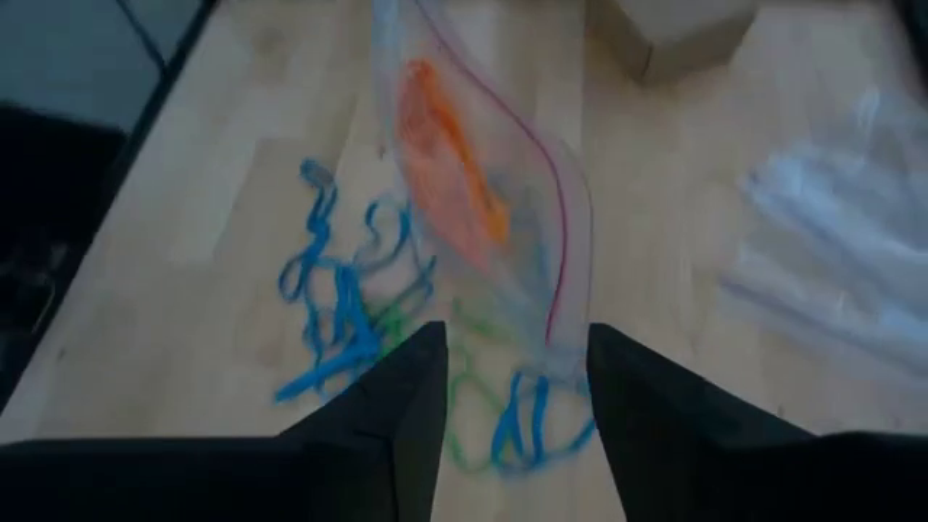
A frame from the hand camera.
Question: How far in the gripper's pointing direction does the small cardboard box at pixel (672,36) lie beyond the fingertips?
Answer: 0.342 meters

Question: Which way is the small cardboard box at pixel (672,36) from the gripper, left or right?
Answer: Right

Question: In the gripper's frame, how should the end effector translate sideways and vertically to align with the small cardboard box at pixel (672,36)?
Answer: Right: 0.161 meters / up: 0.096 meters

